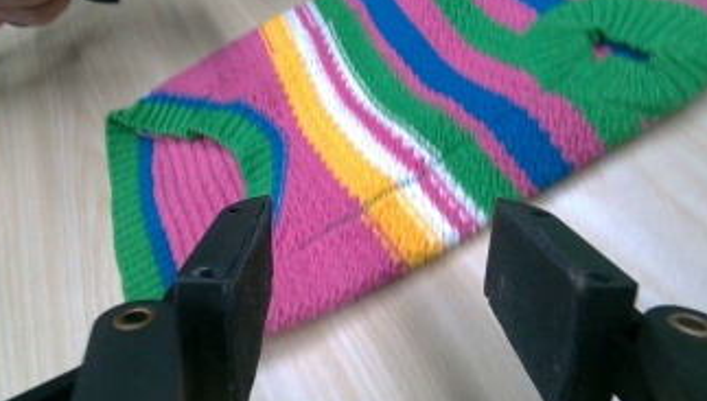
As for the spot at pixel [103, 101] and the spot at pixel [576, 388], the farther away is the spot at pixel [103, 101].
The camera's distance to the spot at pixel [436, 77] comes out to 19.8 centimeters.
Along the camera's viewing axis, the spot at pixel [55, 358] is 19.2 centimeters out.
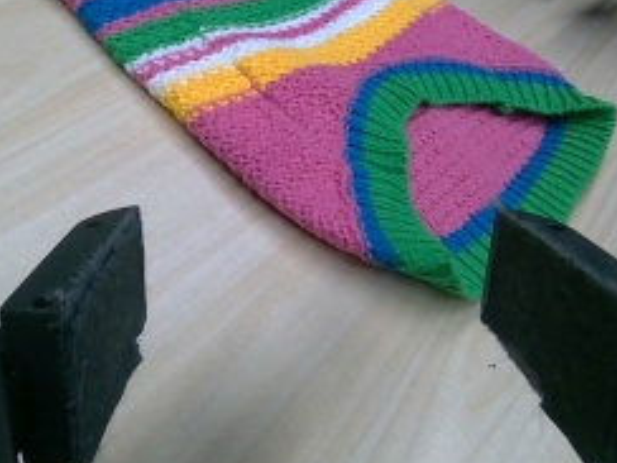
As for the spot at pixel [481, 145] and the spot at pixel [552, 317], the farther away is the spot at pixel [481, 145].
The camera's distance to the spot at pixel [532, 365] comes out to 9.1 centimeters.
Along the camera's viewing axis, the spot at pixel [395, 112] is 20.6 centimeters out.
